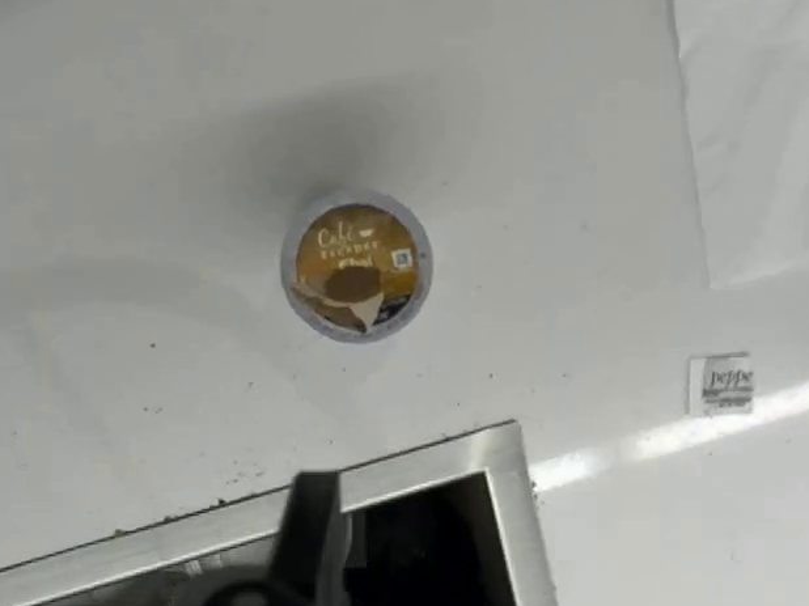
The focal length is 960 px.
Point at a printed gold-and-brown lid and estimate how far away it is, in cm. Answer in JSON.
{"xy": [359, 250], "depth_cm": 31.3}
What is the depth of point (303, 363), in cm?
36.7
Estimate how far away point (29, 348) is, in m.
0.346
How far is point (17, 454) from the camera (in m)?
0.356
